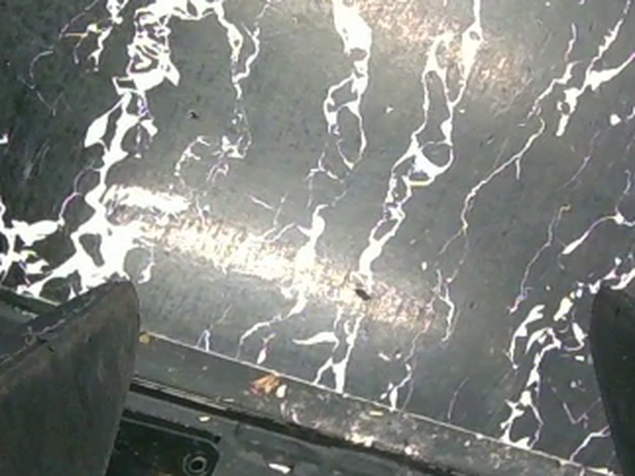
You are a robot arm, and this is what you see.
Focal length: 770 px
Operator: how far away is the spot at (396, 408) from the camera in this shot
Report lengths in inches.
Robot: Roughly 16.9 in.
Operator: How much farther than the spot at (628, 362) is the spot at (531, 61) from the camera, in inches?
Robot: by 10.4 in
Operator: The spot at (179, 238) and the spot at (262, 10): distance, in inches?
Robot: Roughly 4.5 in.
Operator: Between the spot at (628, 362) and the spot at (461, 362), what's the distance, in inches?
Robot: Roughly 12.2 in.
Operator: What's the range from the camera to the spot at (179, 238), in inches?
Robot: Approximately 14.7 in.
